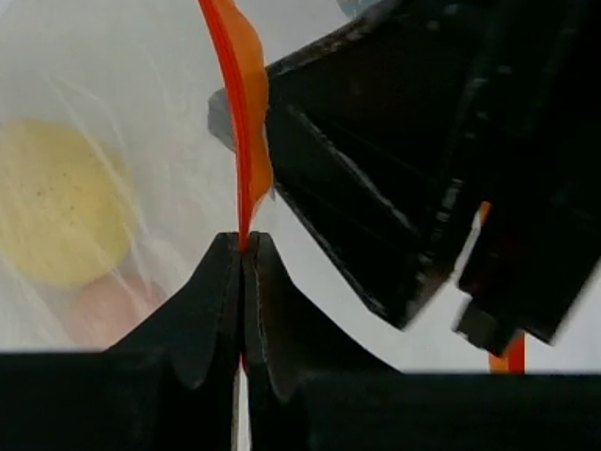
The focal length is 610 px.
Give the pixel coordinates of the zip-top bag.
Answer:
(122, 108)

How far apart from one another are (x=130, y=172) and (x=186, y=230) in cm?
4.9

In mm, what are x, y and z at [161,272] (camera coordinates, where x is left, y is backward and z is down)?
(83, -361, 28)

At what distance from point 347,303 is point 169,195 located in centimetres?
14.4

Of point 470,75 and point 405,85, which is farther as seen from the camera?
point 405,85

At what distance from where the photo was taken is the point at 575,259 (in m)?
0.10

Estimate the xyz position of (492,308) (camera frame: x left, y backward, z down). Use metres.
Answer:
(-0.034, -0.113, 0.014)

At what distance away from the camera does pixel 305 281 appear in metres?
0.41

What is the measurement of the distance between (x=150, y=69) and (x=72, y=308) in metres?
0.15

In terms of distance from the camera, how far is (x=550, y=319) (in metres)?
0.11

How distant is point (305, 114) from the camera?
0.446ft

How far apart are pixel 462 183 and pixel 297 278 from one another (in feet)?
1.02

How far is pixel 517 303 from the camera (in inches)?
4.30

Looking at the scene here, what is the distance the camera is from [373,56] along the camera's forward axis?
11.7cm

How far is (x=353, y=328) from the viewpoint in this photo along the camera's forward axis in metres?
0.42

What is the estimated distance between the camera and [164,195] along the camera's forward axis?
36.4cm

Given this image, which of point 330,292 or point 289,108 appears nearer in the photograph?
point 289,108

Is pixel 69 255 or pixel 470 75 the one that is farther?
pixel 69 255
